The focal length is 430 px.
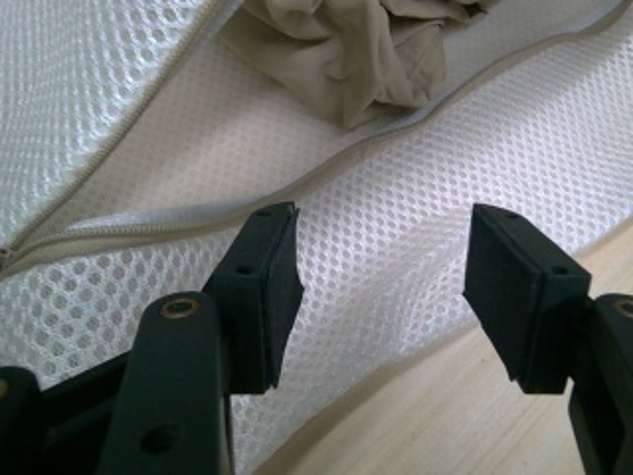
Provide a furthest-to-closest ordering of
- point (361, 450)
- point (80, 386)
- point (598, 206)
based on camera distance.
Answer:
point (598, 206)
point (361, 450)
point (80, 386)

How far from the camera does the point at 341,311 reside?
13.4 centimetres

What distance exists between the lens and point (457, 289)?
13.7 centimetres

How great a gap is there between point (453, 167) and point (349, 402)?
9.2cm

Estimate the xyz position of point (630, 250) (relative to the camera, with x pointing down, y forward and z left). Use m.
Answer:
(0.005, 0.153, -0.120)

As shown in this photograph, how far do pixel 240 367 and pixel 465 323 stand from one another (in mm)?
87

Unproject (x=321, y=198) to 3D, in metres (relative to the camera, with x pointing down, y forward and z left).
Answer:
(-0.014, 0.153, -0.002)

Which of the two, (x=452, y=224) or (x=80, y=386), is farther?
(x=452, y=224)

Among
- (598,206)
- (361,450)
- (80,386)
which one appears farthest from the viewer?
(598,206)

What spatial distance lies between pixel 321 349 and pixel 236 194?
61 millimetres

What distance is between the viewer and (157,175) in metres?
0.153

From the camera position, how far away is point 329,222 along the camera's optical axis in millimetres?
150

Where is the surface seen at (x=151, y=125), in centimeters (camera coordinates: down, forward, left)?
(-4.0, 15.7, 5.8)

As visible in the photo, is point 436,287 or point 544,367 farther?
point 436,287

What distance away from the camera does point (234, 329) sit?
7.6 centimetres

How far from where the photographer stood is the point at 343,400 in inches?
5.31

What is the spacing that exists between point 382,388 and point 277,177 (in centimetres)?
8.0

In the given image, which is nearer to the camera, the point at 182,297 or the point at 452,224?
the point at 182,297

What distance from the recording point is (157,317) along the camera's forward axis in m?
0.070

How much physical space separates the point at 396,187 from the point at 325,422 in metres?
0.083

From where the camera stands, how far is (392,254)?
14.3 cm

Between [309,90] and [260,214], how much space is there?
0.205 feet

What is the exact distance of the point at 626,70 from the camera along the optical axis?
177 millimetres
